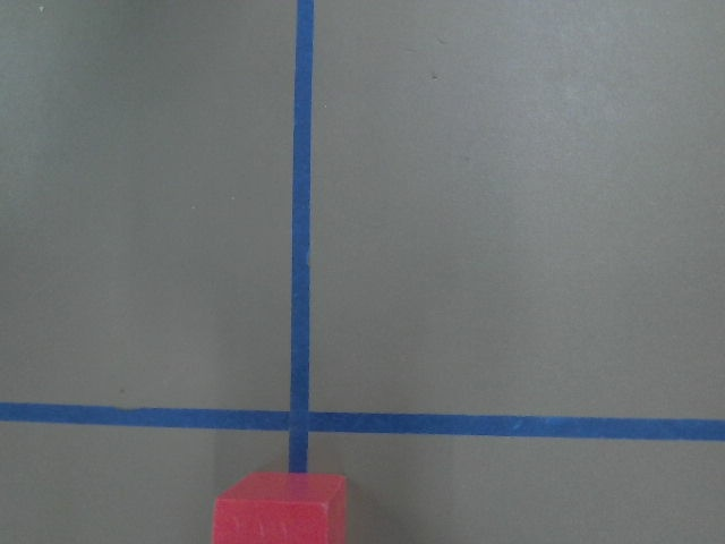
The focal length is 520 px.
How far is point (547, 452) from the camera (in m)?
0.255
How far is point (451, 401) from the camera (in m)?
0.264
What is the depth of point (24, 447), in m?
0.288
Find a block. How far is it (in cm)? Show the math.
Pixel: (273, 507)
Edge pixels: (214, 508), (344, 508)
Size in the image = 344 - 214 = 130 px
Actual size ≈ 6.0 cm
Distance from the camera = focal length * actual size / size in the image = 520 * 6.0 / 130 = 24.0 cm
